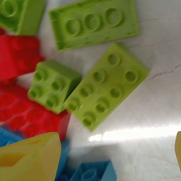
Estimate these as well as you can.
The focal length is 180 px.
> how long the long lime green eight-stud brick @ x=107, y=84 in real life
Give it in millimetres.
65
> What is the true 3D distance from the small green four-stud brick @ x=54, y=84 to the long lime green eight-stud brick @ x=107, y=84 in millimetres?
42
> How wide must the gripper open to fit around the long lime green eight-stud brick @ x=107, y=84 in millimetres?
31
